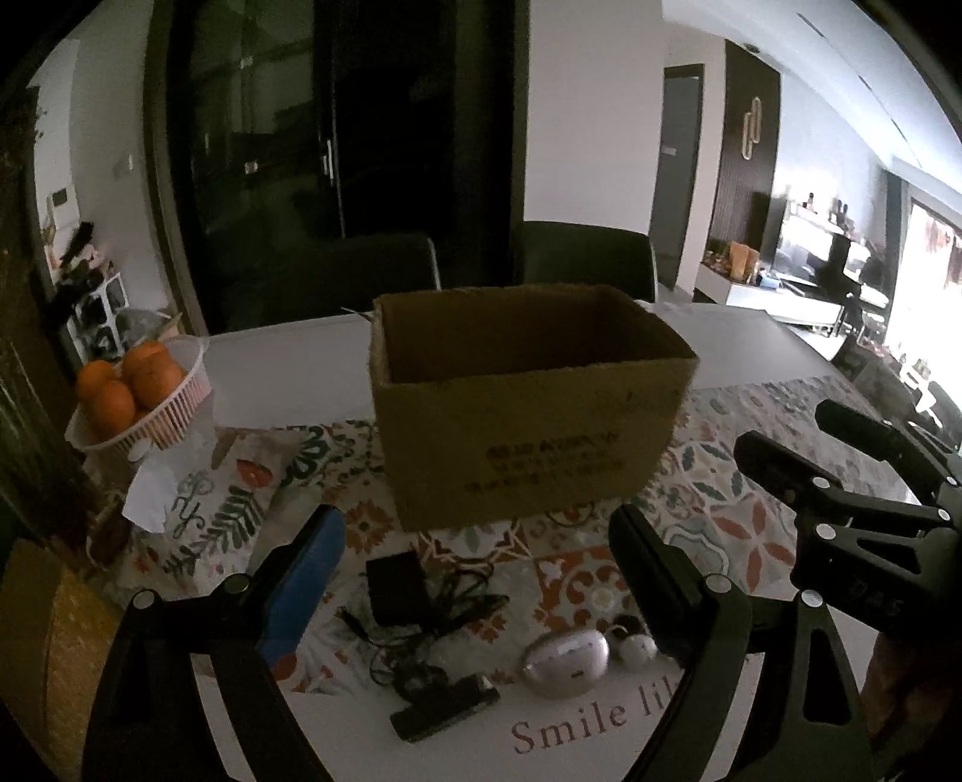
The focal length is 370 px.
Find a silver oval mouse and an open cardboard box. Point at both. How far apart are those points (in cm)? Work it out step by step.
Silver oval mouse: at (566, 662), depth ≈ 19.0 cm
Open cardboard box: at (528, 415), depth ≈ 22.9 cm
Difference in the image plane ≈ 15.9 cm
Depth difference = 22.9 − 19.0 = 3.9 cm
Distance = √(difference in the image plane² + depth difference²) = √(15.9² + 3.9²) = 16.4 cm
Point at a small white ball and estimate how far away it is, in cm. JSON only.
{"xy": [638, 648], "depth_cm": 19.5}
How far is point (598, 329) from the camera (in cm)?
36.5
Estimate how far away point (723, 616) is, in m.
0.056
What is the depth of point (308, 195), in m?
1.187
